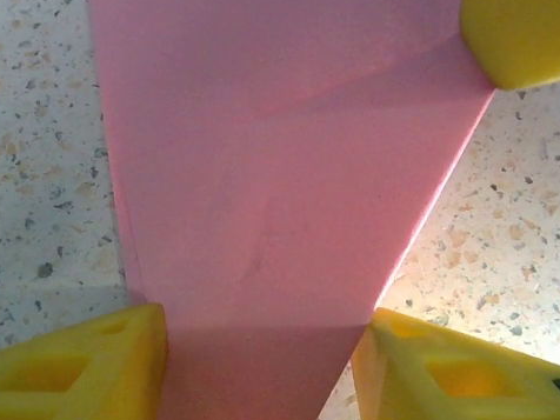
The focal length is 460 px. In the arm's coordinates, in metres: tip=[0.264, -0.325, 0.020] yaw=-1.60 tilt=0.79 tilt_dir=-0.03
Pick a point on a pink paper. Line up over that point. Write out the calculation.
Pink paper: at (274, 117)
Going straight down, the gripper lands at: (256, 330)
Gap right in the image ≈ 0.005 m
Gap up in the image ≈ 0.048 m
Image right, in the arm's axes = (cos(yaw), sin(yaw)) = (cos(-1.60), sin(-1.60)) = (-0.029, -1.000)
Image up, in the arm's axes = (-sin(yaw), cos(yaw)) = (1.000, -0.029)
Move = gap right × image right + gap up × image up = 0.005 × (-0.029, -1.000) + 0.048 × (1.000, -0.029) = (0.048, -0.006) m
Target = tip + move = (0.264, -0.325) + (0.048, -0.006) = (0.312, -0.331) m
Distance to move = √(0.048² + (-0.006)²) = 0.048 m
Lined up before moving (within 0.02 m)? 0.048 ≥ 0.02, so no
